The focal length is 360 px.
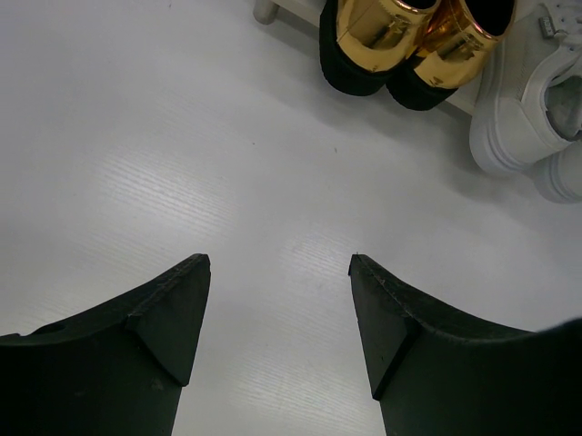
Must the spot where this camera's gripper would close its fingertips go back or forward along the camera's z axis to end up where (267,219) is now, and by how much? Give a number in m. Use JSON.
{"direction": "forward", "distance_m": 0.222}

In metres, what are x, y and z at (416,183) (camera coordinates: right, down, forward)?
(0.147, -0.047, 0.423)

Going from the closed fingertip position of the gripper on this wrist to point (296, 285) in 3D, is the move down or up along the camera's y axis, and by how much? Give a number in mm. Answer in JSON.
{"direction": "down", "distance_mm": 50}

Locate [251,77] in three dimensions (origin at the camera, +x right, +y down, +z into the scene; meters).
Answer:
(-0.045, -0.155, 0.377)

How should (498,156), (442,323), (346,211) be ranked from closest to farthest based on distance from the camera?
(442,323) < (498,156) < (346,211)

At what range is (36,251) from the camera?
1.023ft

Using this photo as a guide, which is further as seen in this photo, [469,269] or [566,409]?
[469,269]

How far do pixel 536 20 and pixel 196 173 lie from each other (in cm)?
36.5

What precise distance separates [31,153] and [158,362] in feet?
1.03

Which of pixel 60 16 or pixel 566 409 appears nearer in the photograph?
pixel 566 409

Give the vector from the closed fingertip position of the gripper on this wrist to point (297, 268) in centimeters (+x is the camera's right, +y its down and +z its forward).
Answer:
(1.0, 3.2, 22.7)

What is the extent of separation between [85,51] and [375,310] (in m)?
0.37

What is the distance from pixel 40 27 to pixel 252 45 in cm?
19.7

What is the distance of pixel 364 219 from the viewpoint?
401mm

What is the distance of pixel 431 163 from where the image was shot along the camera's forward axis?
43.1 centimetres

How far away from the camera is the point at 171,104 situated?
0.35m

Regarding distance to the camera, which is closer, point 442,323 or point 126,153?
point 442,323

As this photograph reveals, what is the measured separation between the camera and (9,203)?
308 mm

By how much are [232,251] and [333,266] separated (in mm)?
110

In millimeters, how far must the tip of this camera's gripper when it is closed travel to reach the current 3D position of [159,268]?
227

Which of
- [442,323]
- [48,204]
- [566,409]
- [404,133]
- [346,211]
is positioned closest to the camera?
[566,409]

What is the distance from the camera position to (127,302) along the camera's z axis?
0.304 ft

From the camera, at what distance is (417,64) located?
0.30m

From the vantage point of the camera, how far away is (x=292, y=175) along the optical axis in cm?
38.2

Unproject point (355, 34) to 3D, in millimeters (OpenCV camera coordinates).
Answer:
(48, -146, 275)

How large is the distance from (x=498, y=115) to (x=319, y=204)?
195 mm

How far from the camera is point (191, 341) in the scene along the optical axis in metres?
0.13
